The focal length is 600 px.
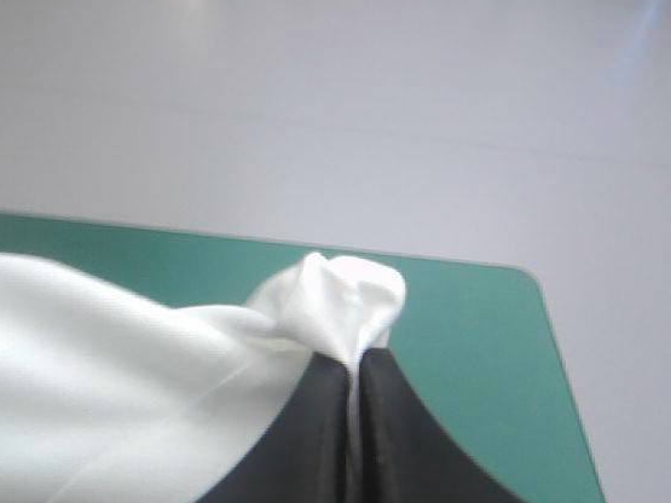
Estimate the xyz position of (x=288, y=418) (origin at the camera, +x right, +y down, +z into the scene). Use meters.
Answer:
(-0.007, 0.025, 0.091)

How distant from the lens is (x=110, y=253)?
725mm

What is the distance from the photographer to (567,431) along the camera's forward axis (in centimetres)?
64.7

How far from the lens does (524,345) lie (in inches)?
28.81

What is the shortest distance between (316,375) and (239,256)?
659mm

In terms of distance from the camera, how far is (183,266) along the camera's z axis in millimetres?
727

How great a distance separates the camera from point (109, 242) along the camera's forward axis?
73.8 centimetres

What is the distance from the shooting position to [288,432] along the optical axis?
9.0cm

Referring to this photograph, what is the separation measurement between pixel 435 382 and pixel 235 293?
25.3 centimetres

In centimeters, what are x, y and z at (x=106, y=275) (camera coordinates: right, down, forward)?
(-26.4, 2.7, 69.7)

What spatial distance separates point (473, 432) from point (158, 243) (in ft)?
1.41

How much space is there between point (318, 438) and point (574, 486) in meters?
0.60

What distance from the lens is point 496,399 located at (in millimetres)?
663

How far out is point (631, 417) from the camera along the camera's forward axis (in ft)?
2.21

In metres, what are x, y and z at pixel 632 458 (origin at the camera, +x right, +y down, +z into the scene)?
(0.311, 0.216, 0.633)

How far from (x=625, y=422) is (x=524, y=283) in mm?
218

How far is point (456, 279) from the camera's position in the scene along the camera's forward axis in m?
0.80

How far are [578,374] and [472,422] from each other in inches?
6.45
